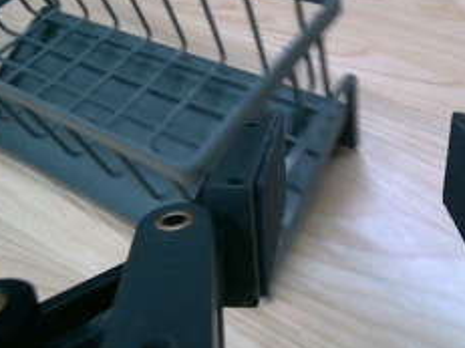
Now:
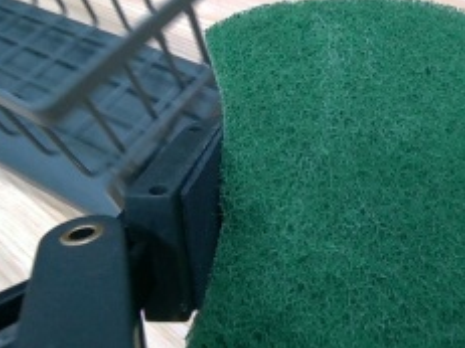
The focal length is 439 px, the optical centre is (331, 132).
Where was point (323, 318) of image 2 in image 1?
out of view
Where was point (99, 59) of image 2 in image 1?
[243, 102]
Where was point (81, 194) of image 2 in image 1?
hidden
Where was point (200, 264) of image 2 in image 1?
on the gripper
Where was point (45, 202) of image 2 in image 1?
hidden
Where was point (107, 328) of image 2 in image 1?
on the gripper
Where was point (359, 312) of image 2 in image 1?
out of view
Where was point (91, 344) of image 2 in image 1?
on the gripper
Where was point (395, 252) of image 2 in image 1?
out of view
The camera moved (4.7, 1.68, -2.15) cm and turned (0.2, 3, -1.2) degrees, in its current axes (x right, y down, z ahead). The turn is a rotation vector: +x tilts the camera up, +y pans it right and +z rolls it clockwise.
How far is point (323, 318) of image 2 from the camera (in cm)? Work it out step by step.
Match in image 1: out of view, so can't triangulate
Estimated depth ≈ 7.3 cm
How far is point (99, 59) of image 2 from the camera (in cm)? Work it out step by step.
Match in image 1: (243, 102)
Lens distortion: small
With the camera's turn undone = (243, 102) rotated by (-0.2, -3, 1.2) degrees = (219, 101)
Shift in x = 219 - 99 = 120 px
Pixels from centre = 219 - 331 = -112 px
Depth = (focal length · move right - pixels from centre · move ahead) / shift = (439 · 4.7 - (-112) · (-2.15)) / 120 = (2063.3 - 240.8) / 120 = 1822.5 / 120 = 15.2 cm
